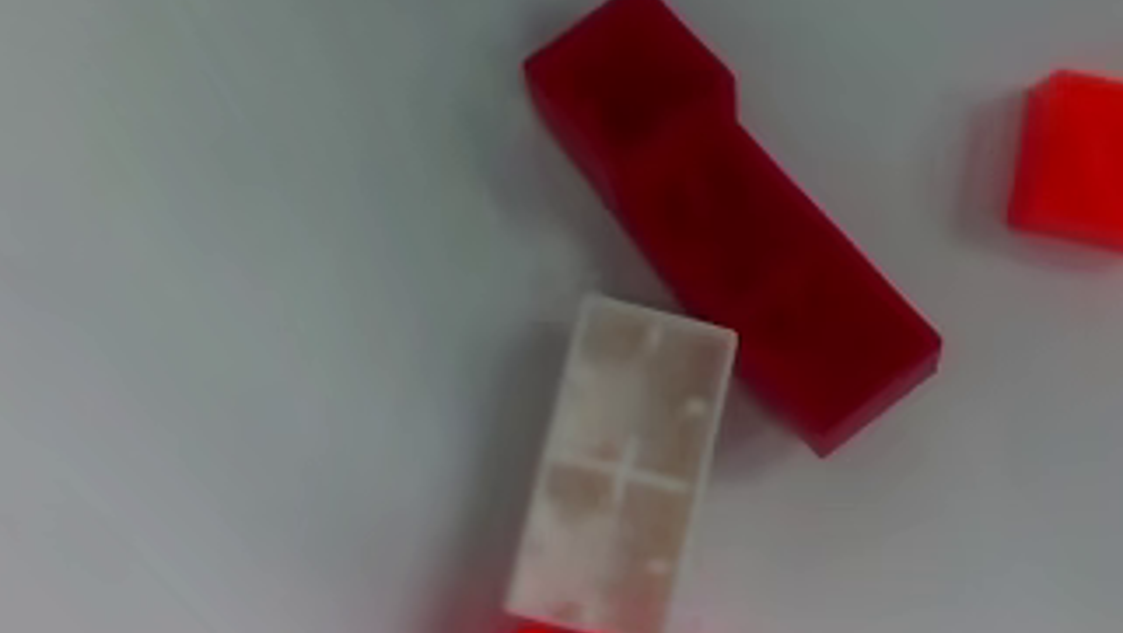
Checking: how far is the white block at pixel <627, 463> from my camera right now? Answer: 20.6 cm
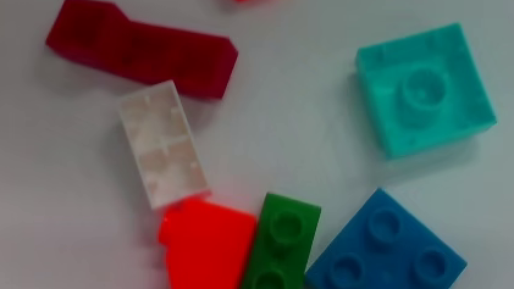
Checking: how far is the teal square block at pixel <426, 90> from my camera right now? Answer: 21.3 cm
